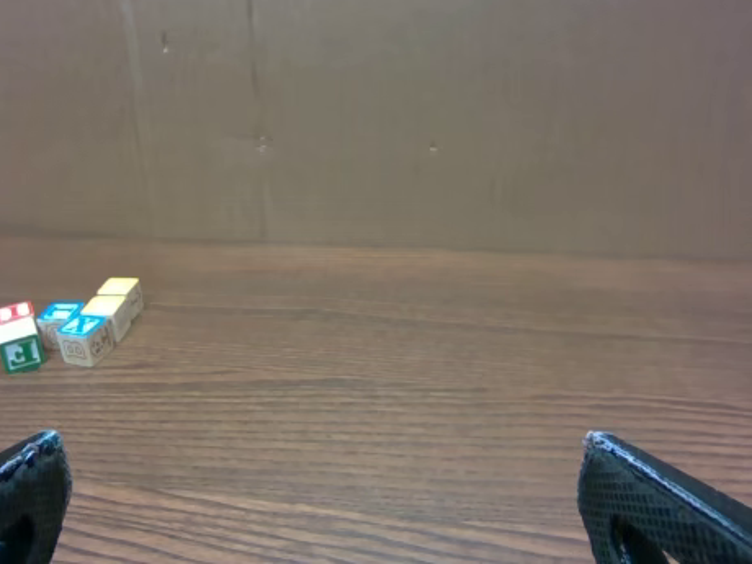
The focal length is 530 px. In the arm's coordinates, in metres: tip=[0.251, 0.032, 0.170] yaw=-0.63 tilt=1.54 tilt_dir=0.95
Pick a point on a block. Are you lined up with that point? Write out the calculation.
Block: at (84, 335)
Going straight down, the gripper lands: below the picture
Offset right in the picture ≈ -0.196 m
Offset up in the picture ≈ 0.280 m
Picture right, in the arm's axes = (cos(yaw), sin(yaw)) = (cos(-0.63), sin(-0.63)) = (0.808, -0.589)
Picture up, in the arm's axes = (-sin(yaw), cos(yaw)) = (0.589, 0.808)
Move = offset right × picture right + offset up × picture up = -0.196 × (0.808, -0.589) + 0.280 × (0.589, 0.808) = (0.007, 0.342) m
Target = tip + move = (0.251, 0.032) + (0.007, 0.342) = (0.258, 0.374) m
Length of the move = √(0.007² + 0.342²) = 0.342 m
Lined up (within 0.02 m)? 0.342 ≥ 0.02, so no
